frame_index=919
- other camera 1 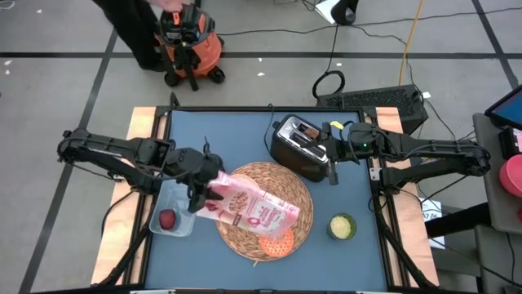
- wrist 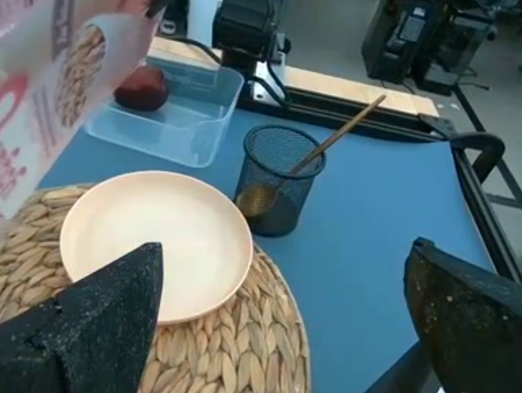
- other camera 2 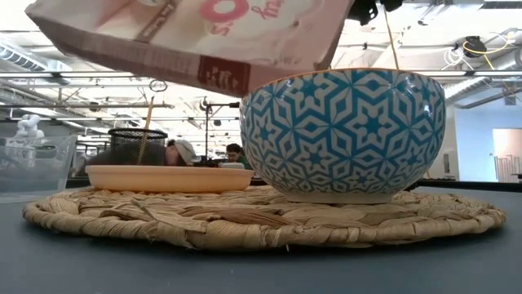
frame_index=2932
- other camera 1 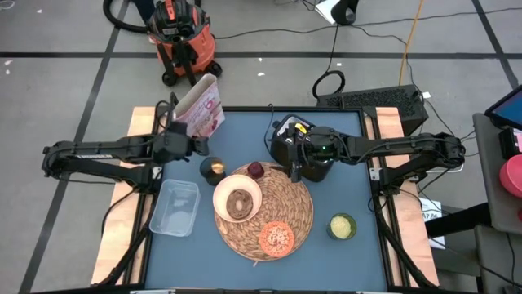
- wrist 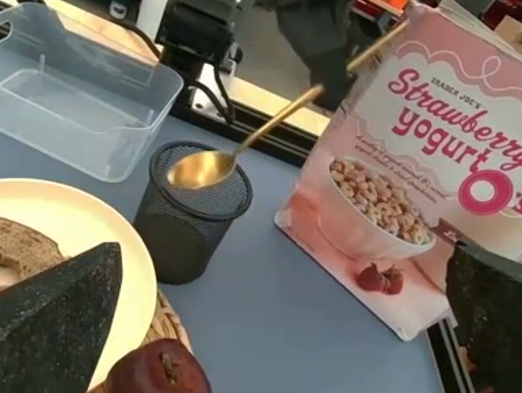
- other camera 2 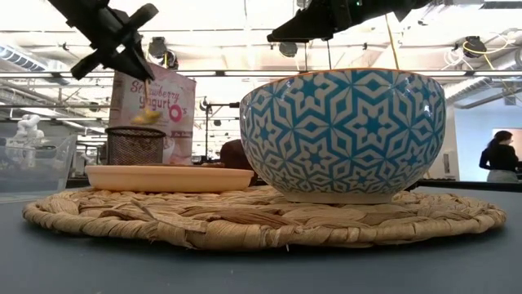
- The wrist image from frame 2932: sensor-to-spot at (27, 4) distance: 0.4 m
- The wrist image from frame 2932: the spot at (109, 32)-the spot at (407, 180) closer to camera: the spot at (407, 180)
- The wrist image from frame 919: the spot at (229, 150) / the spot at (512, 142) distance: 2.5 m
